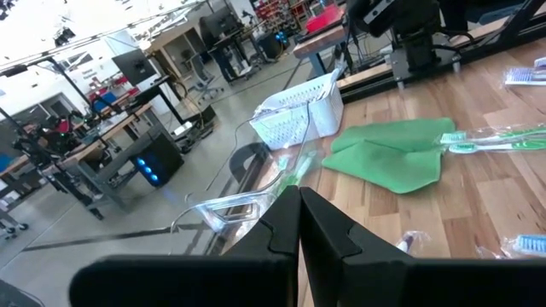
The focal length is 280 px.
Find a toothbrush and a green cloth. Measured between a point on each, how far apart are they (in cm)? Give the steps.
Toothbrush: at (533, 144), depth: about 32.6 cm
Green cloth: at (387, 153), depth: about 42.2 cm
Difference in the image plane: about 13.6 cm
Depth difference = 42.2 - 32.6 = 9.6 cm
Distance = sqrt(difference in the image plane^2 + depth difference^2) = sqrt(13.6^2 + 9.6^2) = 16.6 cm
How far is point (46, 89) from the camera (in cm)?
397.0
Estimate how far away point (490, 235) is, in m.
0.268
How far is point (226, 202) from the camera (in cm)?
35.9
